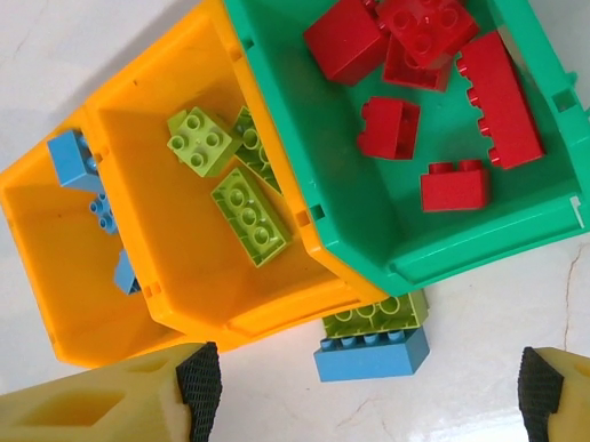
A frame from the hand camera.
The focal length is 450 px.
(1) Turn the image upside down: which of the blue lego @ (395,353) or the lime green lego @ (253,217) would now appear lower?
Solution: The lime green lego
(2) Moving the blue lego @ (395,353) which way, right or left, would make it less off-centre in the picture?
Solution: Left
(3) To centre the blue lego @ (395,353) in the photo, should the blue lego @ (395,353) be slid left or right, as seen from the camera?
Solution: Left
